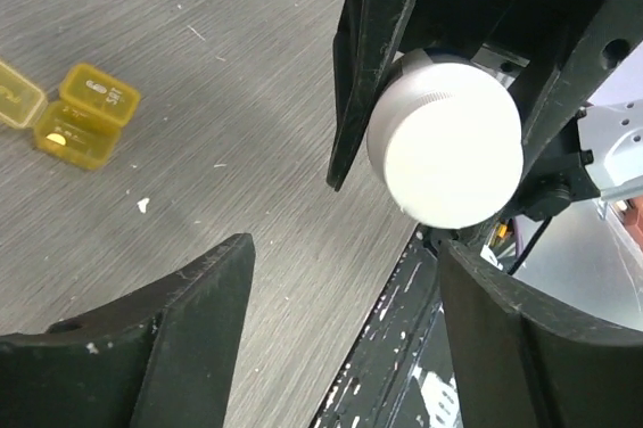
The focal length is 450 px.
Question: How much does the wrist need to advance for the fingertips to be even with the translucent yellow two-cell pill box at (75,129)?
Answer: about 0.114 metres

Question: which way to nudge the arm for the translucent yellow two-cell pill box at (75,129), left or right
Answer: left

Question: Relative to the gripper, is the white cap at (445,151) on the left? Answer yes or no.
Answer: no

